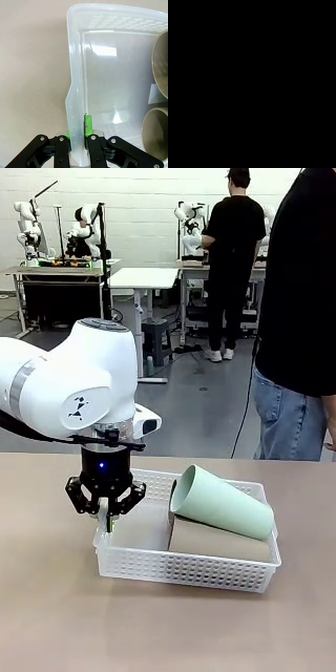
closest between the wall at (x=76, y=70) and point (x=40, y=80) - the wall at (x=76, y=70)
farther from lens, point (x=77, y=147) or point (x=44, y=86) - point (x=44, y=86)
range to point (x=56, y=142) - 0.096 meters
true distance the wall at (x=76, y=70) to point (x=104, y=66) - 0.099 meters
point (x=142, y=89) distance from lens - 0.202 meters
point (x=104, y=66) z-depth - 0.191 meters
